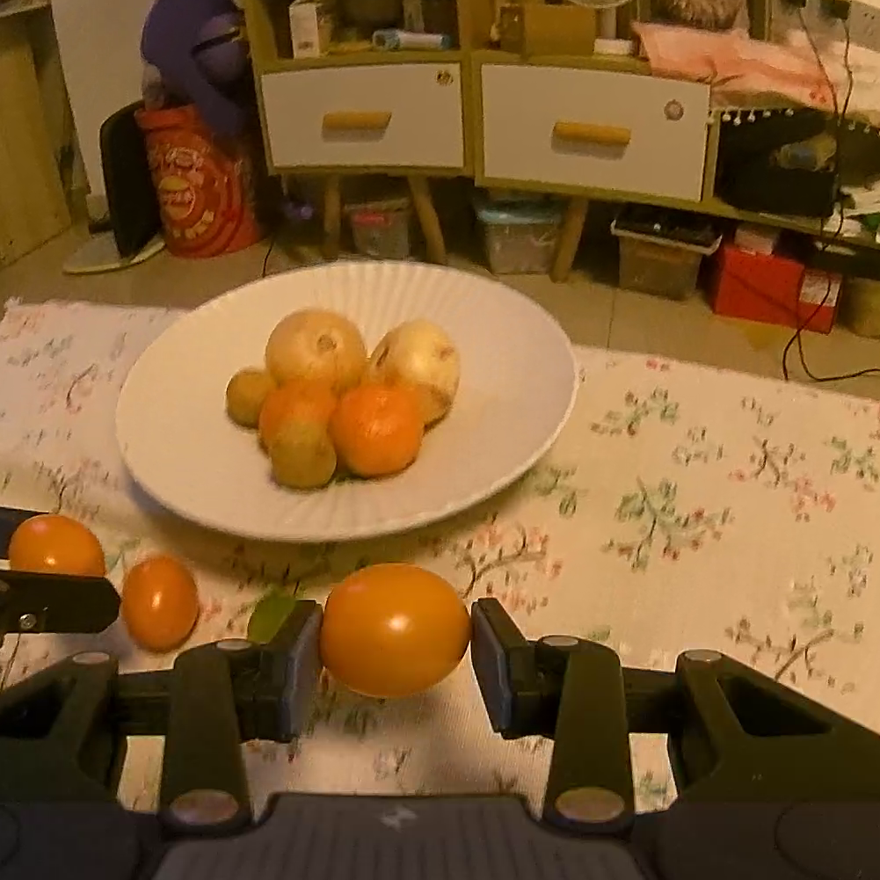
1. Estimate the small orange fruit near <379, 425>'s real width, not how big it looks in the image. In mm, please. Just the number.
37
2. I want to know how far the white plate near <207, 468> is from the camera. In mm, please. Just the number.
269
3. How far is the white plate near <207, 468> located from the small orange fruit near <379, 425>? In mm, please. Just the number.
75
